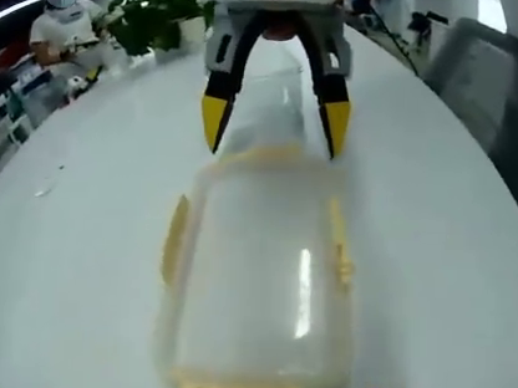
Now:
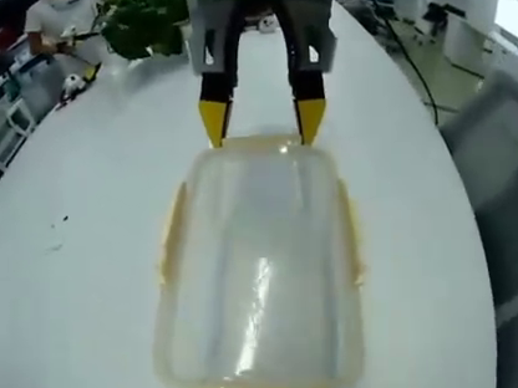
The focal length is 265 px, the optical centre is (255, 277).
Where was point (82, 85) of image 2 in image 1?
[85, 85]
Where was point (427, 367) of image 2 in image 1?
[464, 233]
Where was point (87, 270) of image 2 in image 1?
[76, 195]
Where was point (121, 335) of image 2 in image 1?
[98, 236]
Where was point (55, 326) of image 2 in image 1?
[32, 252]
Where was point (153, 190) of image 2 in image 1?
[151, 126]
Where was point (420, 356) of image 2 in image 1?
[452, 221]
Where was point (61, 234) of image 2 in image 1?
[55, 179]
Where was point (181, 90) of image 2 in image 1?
[179, 71]
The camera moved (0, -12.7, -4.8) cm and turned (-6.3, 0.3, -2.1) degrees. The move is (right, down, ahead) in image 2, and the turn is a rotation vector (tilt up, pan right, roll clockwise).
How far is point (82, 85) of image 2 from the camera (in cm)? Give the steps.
Same point in image 1: (85, 85)
Lens distortion: too large to triangulate
Depth by eye ≈ 60.5 cm
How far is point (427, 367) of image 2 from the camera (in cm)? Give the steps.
Same point in image 1: (464, 233)
Lens distortion: too large to triangulate
Depth by eye ≈ 19.6 cm
